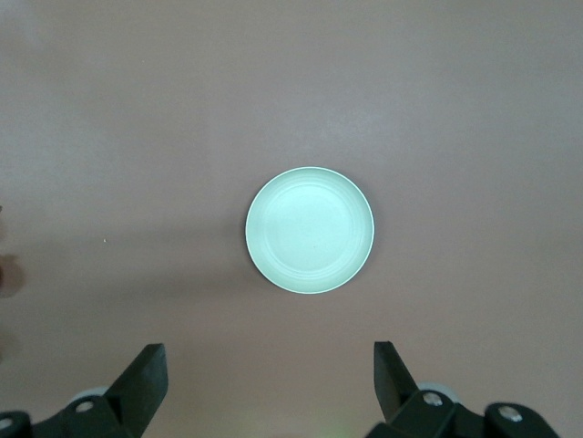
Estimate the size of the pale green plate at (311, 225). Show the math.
True size ≈ 22.3 cm
Edges: (264, 275), (355, 185)
Size in the image = sqrt((355 - 264)^2 + (275 - 185)^2) = 128 px
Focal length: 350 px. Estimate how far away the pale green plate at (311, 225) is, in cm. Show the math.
Distance from the camera = focal length * true size / size in the image = 350 * 22.3 / 128 = 61.0 cm
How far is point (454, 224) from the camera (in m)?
0.639
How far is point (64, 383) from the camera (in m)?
0.664
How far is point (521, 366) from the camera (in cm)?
68.1
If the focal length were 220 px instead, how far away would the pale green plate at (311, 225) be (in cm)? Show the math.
Distance from the camera = focal length * true size / size in the image = 220 * 22.3 / 128 = 38.3 cm
